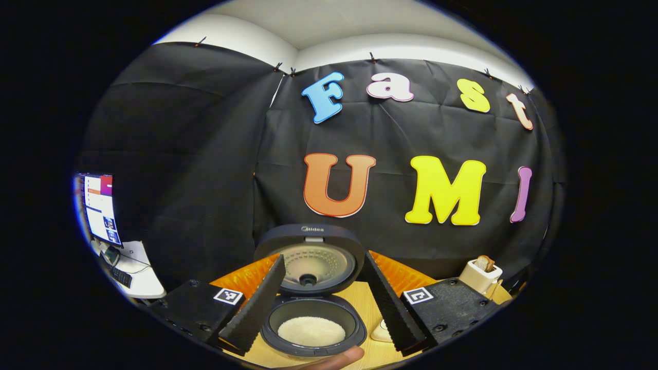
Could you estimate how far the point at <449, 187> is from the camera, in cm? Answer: 48.4 cm
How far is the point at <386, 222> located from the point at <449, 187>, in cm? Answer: 28.9 cm
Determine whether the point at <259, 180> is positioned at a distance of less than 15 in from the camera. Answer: No
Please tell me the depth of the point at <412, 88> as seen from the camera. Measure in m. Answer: 0.552 m
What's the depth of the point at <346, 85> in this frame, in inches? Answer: 27.3 in
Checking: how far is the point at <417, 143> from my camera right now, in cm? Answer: 54.6 cm
